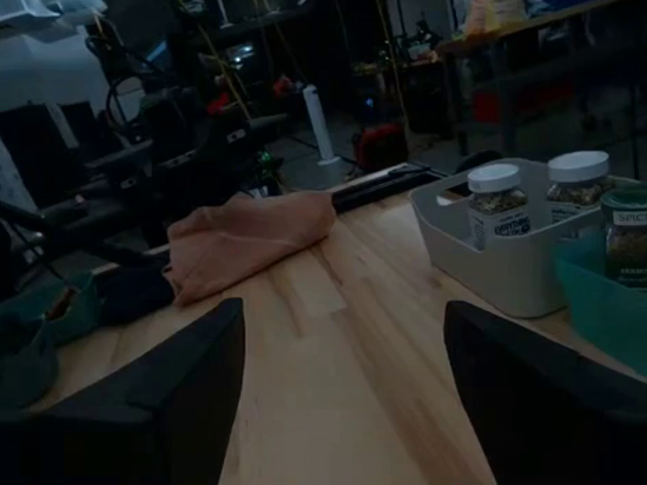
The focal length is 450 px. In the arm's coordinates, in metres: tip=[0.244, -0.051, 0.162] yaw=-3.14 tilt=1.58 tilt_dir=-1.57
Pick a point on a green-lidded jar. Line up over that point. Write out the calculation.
Green-lidded jar: at (643, 207)
Spot straight below the gripper: below the image
Offset right in the image ≈ 0.178 m
Offset up in the image ≈ 0.167 m
Image right, in the arm's axes = (cos(yaw), sin(yaw)) = (cos(-3.14), sin(-3.14)) = (-1.000, -0.002)
Image up, in the arm's axes = (-sin(yaw), cos(yaw)) = (0.002, -1.000)
Move = offset right × image right + offset up × image up = 0.178 × (-1.000, -0.002) + 0.167 × (0.002, -1.000) = (-0.178, -0.167) m
Target = tip + move = (0.244, -0.051) + (-0.178, -0.167) = (0.066, -0.218) m
Distance to move = √((-0.178)² + (-0.167)²) = 0.244 m
Lined up to begin with (within 0.02 m)? 0.244 ≥ 0.02, so no
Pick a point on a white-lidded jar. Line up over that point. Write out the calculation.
White-lidded jar: at (498, 201)
Spot straight below the gripper: below the image
Offset right in the image ≈ 0.134 m
Offset up in the image ≈ 0.290 m
Image right, in the arm's axes = (cos(yaw), sin(yaw)) = (cos(-3.14), sin(-3.14)) = (-1.000, -0.002)
Image up, in the arm's axes = (-sin(yaw), cos(yaw)) = (0.002, -1.000)
Move = offset right × image right + offset up × image up = 0.134 × (-1.000, -0.002) + 0.290 × (0.002, -1.000) = (-0.133, -0.290) m
Target = tip + move = (0.244, -0.051) + (-0.133, -0.290) = (0.111, -0.341) m
Distance to move = √((-0.133)² + (-0.290)²) = 0.319 m
Lined up to begin with (within 0.02 m)? 0.319 ≥ 0.02, so no
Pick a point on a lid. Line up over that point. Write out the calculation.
Lid: at (581, 166)
Spot straight below the gripper: below the image
Offset right in the image ≈ 0.194 m
Offset up in the image ≈ 0.263 m
Image right, in the arm's axes = (cos(yaw), sin(yaw)) = (cos(-3.14), sin(-3.14)) = (-1.000, -0.002)
Image up, in the arm's axes = (-sin(yaw), cos(yaw)) = (0.002, -1.000)
Move = offset right × image right + offset up × image up = 0.194 × (-1.000, -0.002) + 0.263 × (0.002, -1.000) = (-0.193, -0.263) m
Target = tip + move = (0.244, -0.051) + (-0.193, -0.263) = (0.051, -0.314) m
Distance to move = √((-0.193)² + (-0.263)²) = 0.326 m
Lined up to begin with (within 0.02 m)? 0.326 ≥ 0.02, so no
